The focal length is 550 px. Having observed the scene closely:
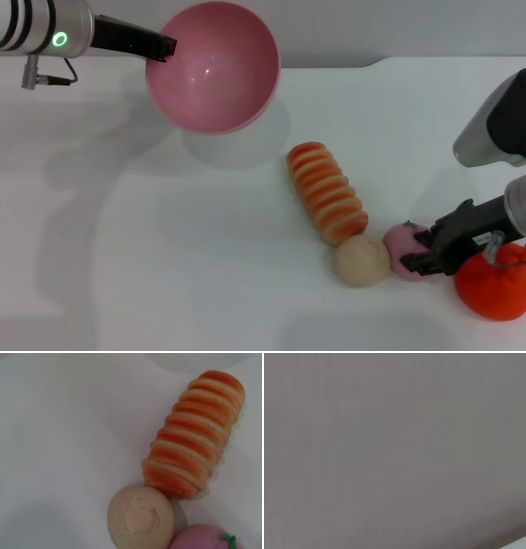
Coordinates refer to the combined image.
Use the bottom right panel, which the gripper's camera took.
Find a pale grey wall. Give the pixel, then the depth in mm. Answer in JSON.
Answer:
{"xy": [355, 381], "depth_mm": 273}

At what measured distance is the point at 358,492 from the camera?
33.2 cm

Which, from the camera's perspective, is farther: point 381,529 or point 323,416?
point 381,529

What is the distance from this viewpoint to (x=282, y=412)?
26.3cm

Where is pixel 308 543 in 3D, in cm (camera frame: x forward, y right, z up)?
(34.0, -5.3, -5.7)

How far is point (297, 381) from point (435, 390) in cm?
8.6

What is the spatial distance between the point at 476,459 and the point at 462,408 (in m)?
0.057

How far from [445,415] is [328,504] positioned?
0.087 m

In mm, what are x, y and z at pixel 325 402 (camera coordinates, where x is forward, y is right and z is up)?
(272, -34, 24)

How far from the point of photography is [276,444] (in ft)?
0.901

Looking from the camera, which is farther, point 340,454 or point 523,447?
point 523,447

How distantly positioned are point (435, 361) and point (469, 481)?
123 millimetres

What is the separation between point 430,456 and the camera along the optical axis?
346 mm

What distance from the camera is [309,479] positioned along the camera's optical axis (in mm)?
303

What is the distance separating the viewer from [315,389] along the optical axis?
264 mm

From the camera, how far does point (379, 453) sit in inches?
12.55

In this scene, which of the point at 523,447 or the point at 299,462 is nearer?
the point at 299,462

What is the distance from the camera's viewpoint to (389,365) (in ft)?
0.912
